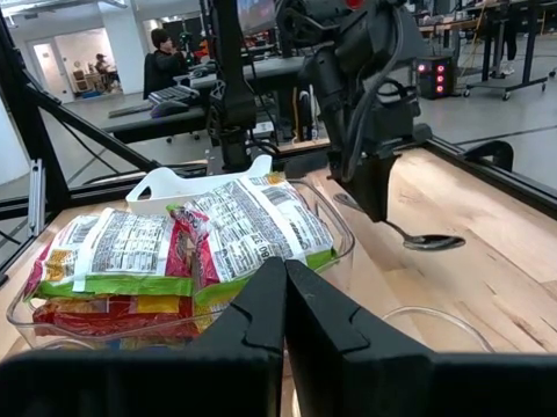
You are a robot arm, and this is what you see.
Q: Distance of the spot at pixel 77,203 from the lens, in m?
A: 0.724 metres
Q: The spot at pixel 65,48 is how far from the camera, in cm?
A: 434.6 centimetres
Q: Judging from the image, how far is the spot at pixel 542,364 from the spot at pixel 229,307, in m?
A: 0.050 metres
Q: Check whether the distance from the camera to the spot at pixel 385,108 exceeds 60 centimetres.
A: no
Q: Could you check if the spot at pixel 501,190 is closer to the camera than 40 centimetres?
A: no
